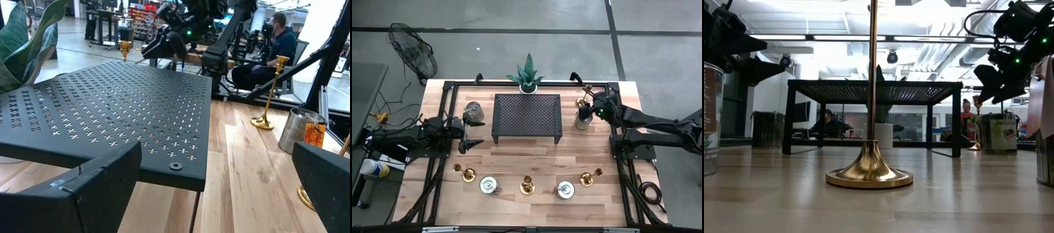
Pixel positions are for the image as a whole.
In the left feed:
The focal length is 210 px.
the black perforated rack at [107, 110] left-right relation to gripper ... Left
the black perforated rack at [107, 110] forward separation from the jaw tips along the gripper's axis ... 4.4 inches
